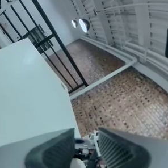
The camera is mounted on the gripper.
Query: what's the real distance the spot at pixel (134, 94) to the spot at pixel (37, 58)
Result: Approx. 1.81 metres
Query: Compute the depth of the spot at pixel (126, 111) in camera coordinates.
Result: Approx. 1.48 metres
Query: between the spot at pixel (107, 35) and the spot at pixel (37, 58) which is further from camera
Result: The spot at pixel (107, 35)
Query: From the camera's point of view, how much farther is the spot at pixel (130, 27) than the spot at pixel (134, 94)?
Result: Approx. 0.39 metres
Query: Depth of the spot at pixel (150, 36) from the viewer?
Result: Approx. 1.61 metres
